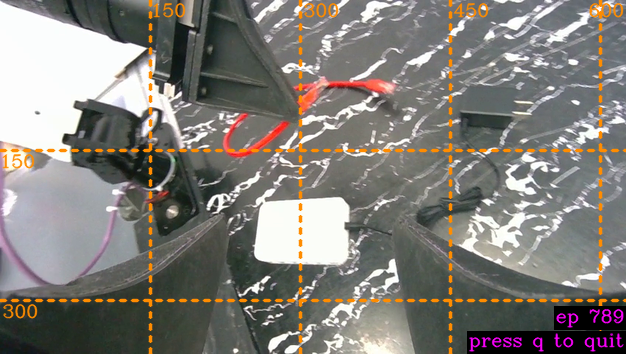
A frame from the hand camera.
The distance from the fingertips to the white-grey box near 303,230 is 8in.
